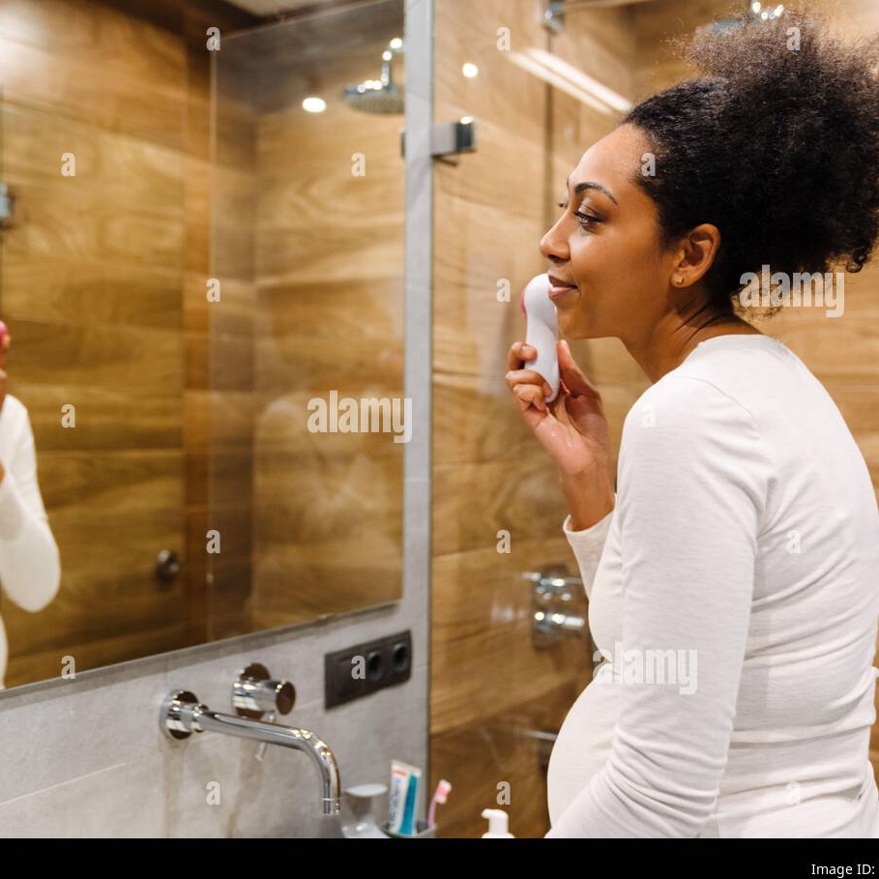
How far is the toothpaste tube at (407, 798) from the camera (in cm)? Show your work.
Edges: (407, 763), (402, 836)
Actual span parallel to the image plane ≈ 10.5 cm
Apparent span = √((407 − 402)² + (836 − 763)²) = 73 px
Focal length ≈ 1040 px
Distance from the camera = focal length × actual span ÷ apparent span = 1040 × 10.5 ÷ 73 = 149.6 cm
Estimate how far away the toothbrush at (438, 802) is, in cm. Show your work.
Edges: (447, 780), (427, 829)
Actual span parallel to the image plane ≈ 8.0 cm
Apparent span = √((447 − 427)² + (829 − 780)²) = 53 px
Distance from the camera = focal length × actual span ÷ apparent span = 1040 × 8.0 ÷ 53 = 157.0 cm
